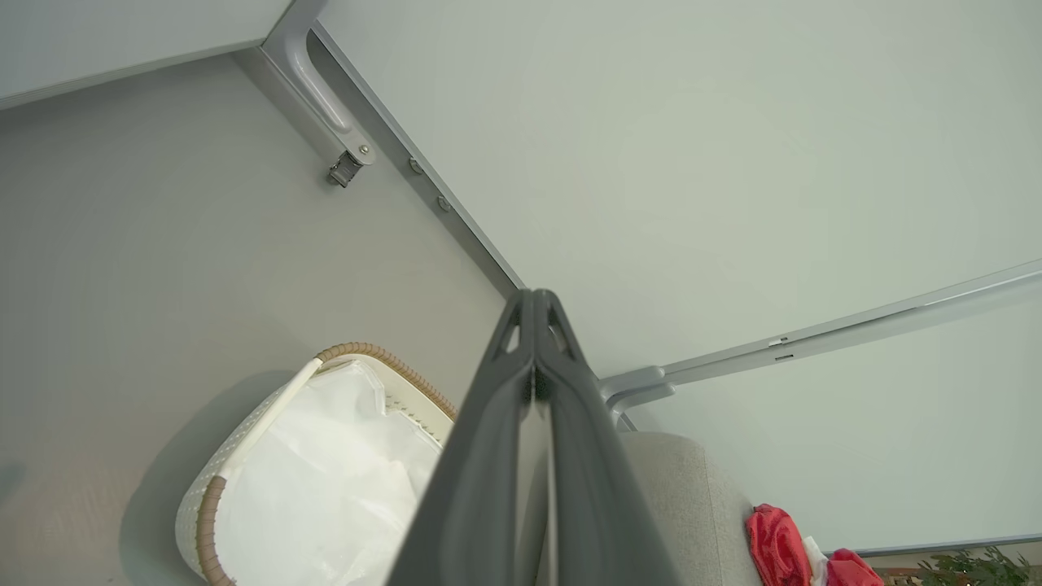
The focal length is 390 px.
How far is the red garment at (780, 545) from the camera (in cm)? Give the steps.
True size ≈ 7.5 cm
Endpoints: (752, 555), (801, 539)
Size in the image = √((801 − 752)² + (555 − 539)²) = 52 px
Distance from the camera = focal length × true size / size in the image = 390 × 7.5 / 52 = 56.2 cm
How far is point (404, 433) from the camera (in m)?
0.513
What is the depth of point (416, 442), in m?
0.524
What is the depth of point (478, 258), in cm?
92.3
